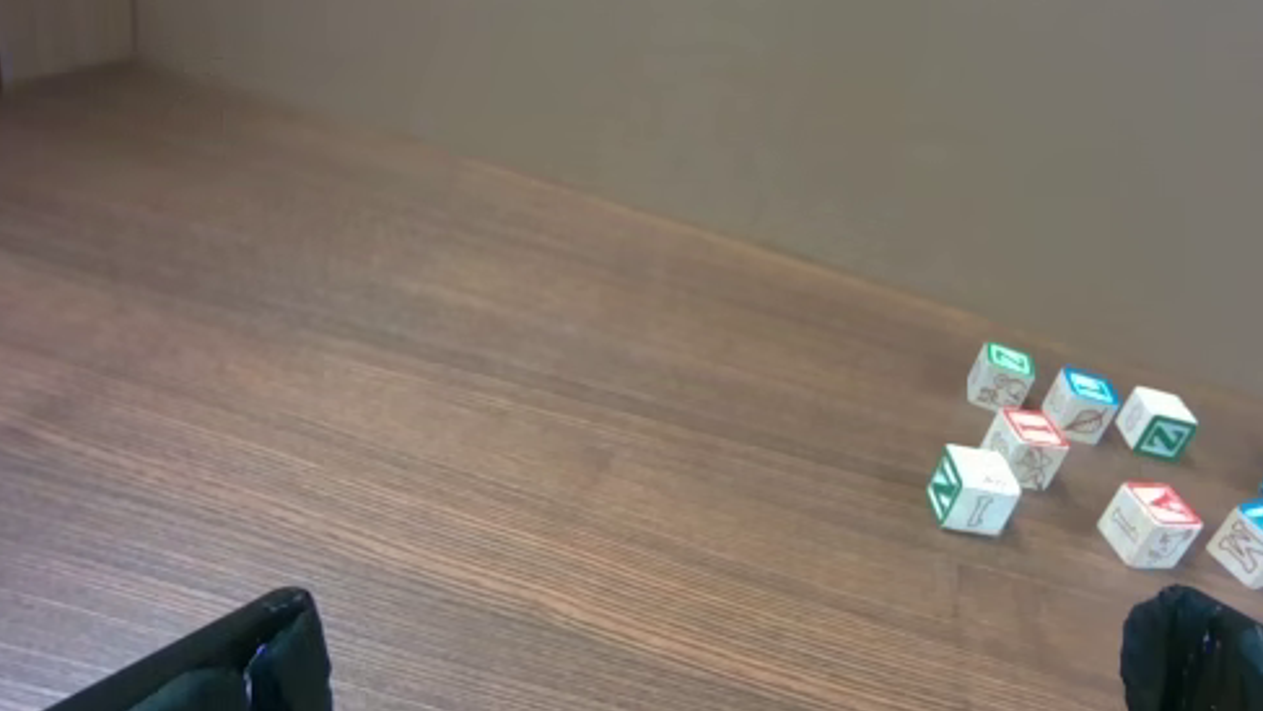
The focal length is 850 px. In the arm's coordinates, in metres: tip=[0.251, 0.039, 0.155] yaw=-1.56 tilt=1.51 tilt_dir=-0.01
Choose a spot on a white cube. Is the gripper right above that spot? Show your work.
White cube: at (1150, 525)
Spot straight below the gripper: below the image
Error right in the image ≈ 0.245 m
Error up in the image ≈ 0.240 m
Image right, in the arm's axes = (cos(yaw), sin(yaw)) = (cos(-1.56), sin(-1.56)) = (0.011, -1.000)
Image up, in the arm's axes = (-sin(yaw), cos(yaw)) = (1.000, 0.011)
Move = error right · image right + error up · image up = 0.245 · (0.011, -1.000) + 0.240 · (1.000, 0.011) = (0.243, -0.242) m
Target = tip + move = (0.251, 0.039) + (0.243, -0.242) = (0.494, -0.203) m
Distance to move = √(0.243² + (-0.242)²) = 0.343 m
Lined up (within 0.02 m)? 0.343 ≥ 0.02, so no
